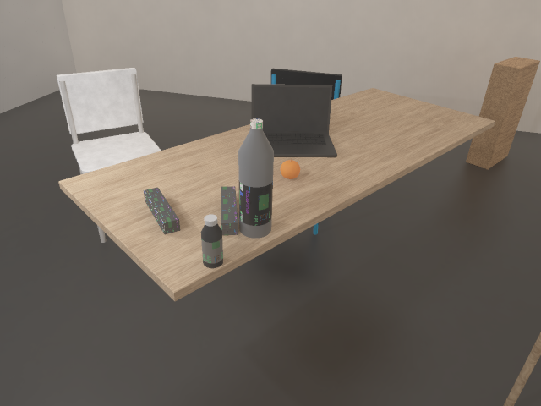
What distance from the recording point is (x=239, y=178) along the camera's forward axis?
3.505 feet

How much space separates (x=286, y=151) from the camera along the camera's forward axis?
5.199 ft

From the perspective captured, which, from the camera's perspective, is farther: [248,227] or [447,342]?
[447,342]

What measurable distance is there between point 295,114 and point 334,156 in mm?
267

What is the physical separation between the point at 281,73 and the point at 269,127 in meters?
0.90

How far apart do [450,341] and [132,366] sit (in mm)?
1363

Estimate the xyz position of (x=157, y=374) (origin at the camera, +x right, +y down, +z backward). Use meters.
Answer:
(-0.449, 0.681, -1.684)

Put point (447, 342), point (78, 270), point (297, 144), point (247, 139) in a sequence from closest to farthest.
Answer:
1. point (247, 139)
2. point (297, 144)
3. point (447, 342)
4. point (78, 270)

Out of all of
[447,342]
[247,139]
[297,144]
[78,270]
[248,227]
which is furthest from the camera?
[78,270]

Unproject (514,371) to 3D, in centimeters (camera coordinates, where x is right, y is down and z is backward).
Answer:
(100.1, 69.2, -173.8)

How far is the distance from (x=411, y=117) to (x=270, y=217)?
3.860 ft

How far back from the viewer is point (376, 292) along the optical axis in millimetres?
2122

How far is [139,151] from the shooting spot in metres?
2.39

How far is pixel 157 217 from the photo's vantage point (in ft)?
3.80

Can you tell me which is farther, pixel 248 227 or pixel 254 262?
pixel 254 262

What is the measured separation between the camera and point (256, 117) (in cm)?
171.1

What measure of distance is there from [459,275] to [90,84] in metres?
2.26

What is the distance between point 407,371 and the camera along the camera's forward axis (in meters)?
1.73

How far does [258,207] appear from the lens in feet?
3.54

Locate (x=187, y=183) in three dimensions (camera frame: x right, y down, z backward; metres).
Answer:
(-0.271, -0.065, -1.381)

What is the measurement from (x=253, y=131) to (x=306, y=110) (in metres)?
0.76

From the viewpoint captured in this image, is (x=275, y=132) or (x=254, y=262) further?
(x=254, y=262)

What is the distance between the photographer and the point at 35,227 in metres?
2.53
